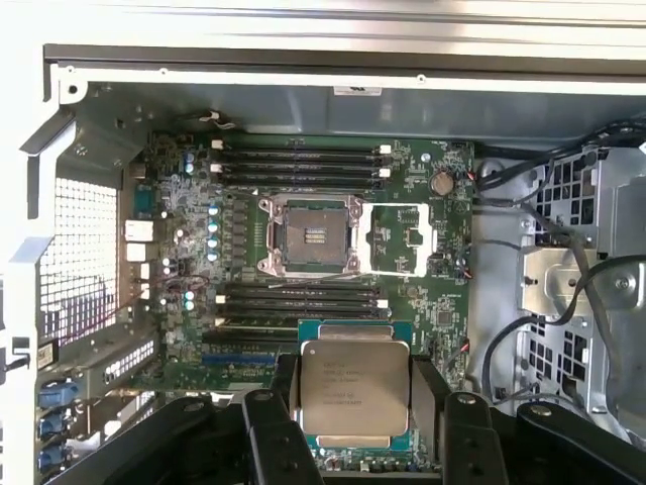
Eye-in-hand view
Check which of the point at x=340, y=382 and the point at x=342, y=207 is farther from the camera. It's the point at x=342, y=207.
What's the depth to the point at x=505, y=243? Answer in m. About 0.380 metres.
What depth does the camera see the point at x=275, y=324 at? Answer in m. Depth: 0.364 metres.
how about the point at x=379, y=375, is it farther than 0.1 metres from the camera
Yes or no? yes
